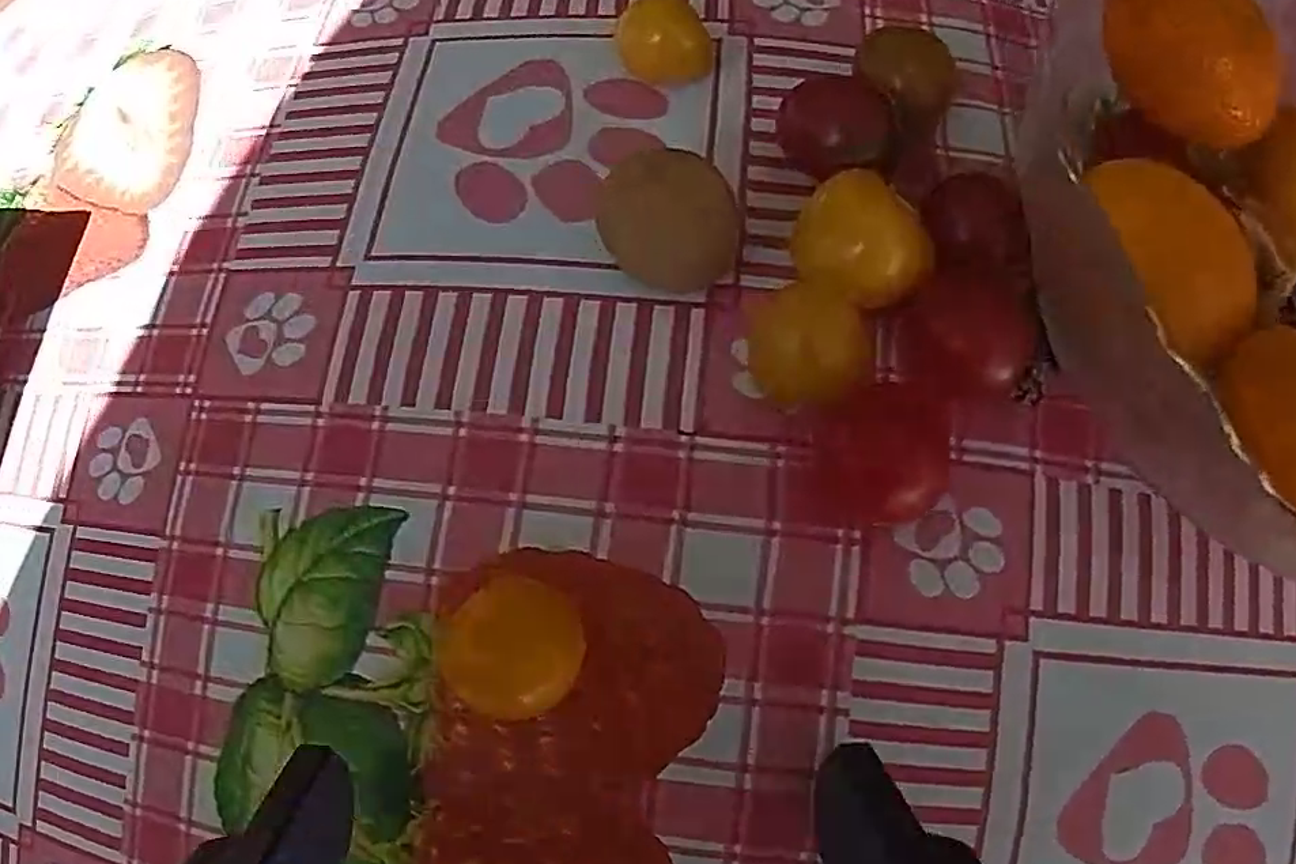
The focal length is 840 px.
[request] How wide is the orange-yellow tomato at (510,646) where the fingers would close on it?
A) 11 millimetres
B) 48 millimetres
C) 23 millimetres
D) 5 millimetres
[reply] C)
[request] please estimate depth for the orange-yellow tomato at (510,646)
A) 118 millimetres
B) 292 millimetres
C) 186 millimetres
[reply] A)
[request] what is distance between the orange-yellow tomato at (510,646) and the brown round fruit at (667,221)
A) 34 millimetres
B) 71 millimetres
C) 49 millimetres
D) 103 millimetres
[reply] B)
